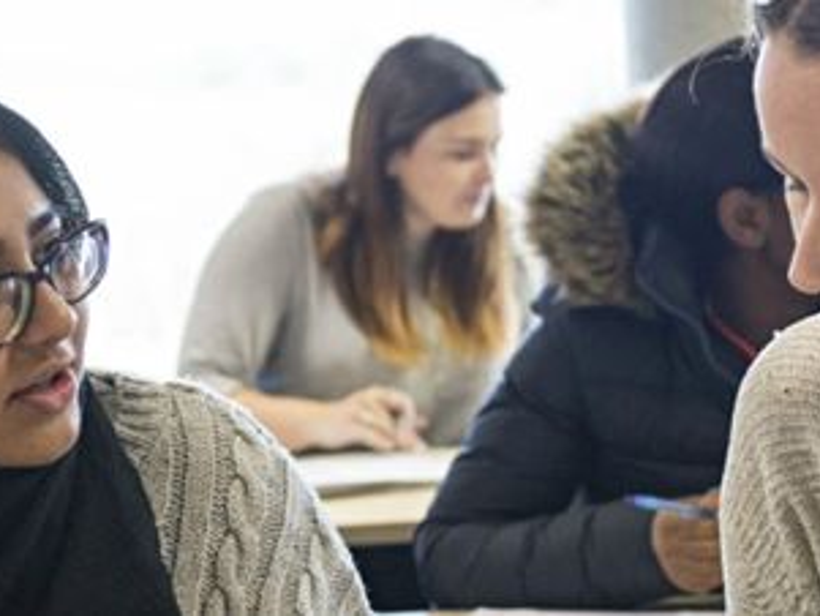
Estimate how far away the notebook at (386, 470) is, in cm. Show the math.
Endpoints: (294, 463), (458, 451)
True size ≈ 22.3 cm
Apparent size = √((458 − 294)² + (463 − 451)²) = 164 px
Focal length ≈ 2860 px
Depth = focal length × true size ÷ apparent size = 2860 × 22.3 ÷ 164 = 388.9 cm
